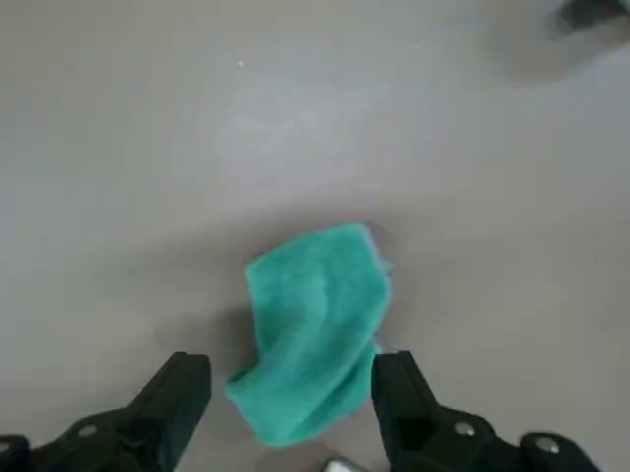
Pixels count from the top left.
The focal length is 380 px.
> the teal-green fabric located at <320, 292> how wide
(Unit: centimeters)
8.3cm
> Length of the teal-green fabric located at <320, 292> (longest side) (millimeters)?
146mm
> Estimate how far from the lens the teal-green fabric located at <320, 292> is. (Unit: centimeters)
25.1cm
